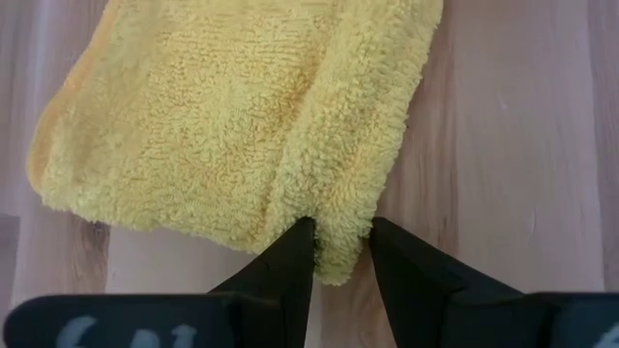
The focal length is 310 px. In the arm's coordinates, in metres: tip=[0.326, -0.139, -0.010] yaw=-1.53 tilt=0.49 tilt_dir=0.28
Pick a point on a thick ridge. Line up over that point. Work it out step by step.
Thick ridge: pixel (358, 145)
Spot straight below the gripper: (341, 231)
Offset right in the image ≈ 0.006 m
Offset up in the image ≈ 0.029 m
Image right, in the arm's axes = (cos(yaw), sin(yaw)) = (cos(-1.53), sin(-1.53)) = (0.041, -0.999)
Image up, in the arm's axes = (-sin(yaw), cos(yaw)) = (0.999, 0.041)
Move = offset right * image right + offset up * image up = 0.006 * (0.041, -0.999) + 0.029 * (0.999, 0.041) = (0.029, -0.005) m
New position = tip + move = (0.326, -0.139) + (0.029, -0.005) = (0.355, -0.144) m
Length of the move = sqrt(0.029^2 + (-0.005)^2) = 0.029 m
Already lined up (within 0.02 m)? 0.029 >= 0.02, so no
